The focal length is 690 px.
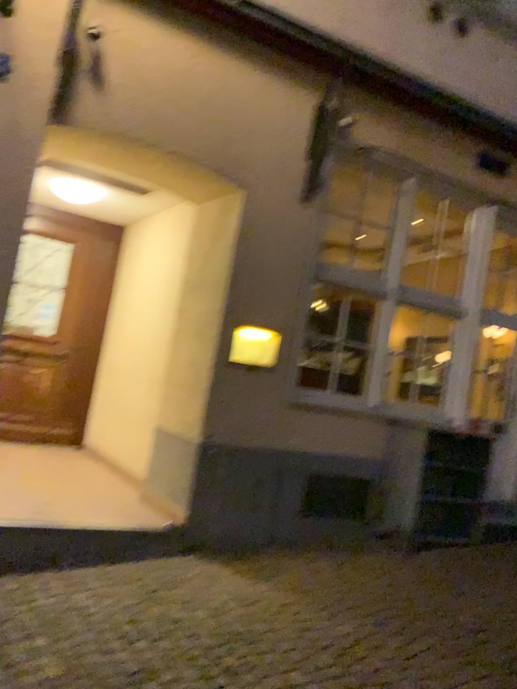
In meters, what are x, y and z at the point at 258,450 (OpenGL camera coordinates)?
(0.00, -0.75, -4.92)

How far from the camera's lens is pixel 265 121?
482 cm

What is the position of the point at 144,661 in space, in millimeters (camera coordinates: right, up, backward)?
(-474, -1318, -2932)

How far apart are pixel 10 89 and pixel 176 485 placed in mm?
2728

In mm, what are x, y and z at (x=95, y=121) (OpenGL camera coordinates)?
(-1025, 1403, -4342)

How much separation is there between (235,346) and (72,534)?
1.61m

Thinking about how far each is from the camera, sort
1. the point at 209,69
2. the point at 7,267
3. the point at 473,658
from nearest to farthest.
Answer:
the point at 473,658
the point at 7,267
the point at 209,69

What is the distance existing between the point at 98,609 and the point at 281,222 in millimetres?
2779

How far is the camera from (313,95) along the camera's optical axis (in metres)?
4.89

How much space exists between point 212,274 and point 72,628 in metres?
2.49

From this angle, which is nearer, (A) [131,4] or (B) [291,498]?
(A) [131,4]

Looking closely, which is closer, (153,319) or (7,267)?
(7,267)

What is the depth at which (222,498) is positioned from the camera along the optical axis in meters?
4.87

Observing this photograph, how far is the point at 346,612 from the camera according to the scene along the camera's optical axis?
3.68 m

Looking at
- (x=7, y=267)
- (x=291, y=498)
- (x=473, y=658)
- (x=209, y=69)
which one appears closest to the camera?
(x=473, y=658)

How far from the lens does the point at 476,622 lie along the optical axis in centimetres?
371

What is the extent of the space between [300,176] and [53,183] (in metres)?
1.75

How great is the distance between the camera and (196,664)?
2.91 m

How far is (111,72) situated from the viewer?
436 centimetres

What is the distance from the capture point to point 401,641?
3368mm

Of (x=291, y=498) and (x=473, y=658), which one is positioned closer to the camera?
(x=473, y=658)

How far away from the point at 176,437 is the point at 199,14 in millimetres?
2835

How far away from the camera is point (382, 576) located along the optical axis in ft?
14.3
